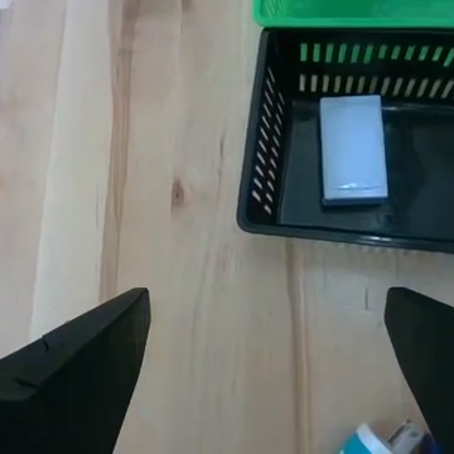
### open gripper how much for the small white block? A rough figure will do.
About 3 cm, judging by the image.

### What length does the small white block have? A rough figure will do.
About 6 cm.

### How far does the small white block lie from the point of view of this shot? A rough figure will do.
Depth: 23 cm.

